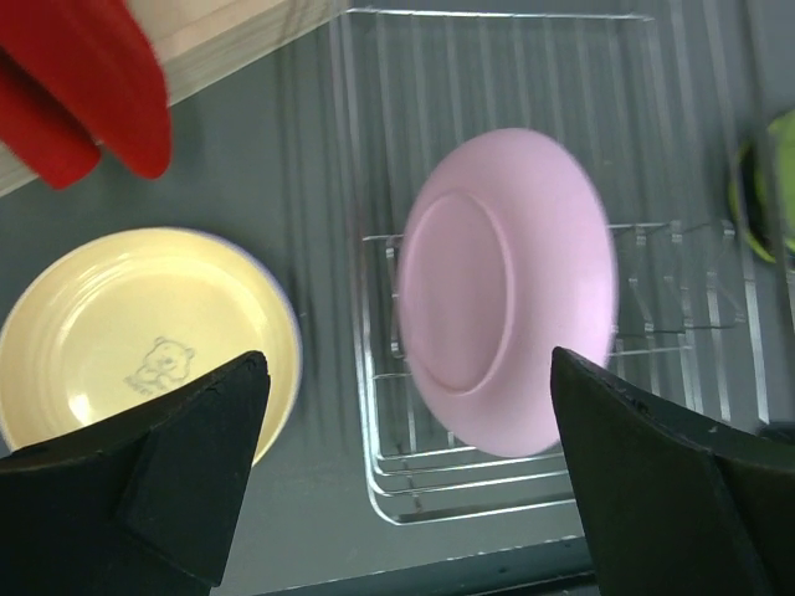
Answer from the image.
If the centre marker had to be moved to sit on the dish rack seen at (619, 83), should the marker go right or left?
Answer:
right
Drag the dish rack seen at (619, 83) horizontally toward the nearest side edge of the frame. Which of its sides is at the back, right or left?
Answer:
left
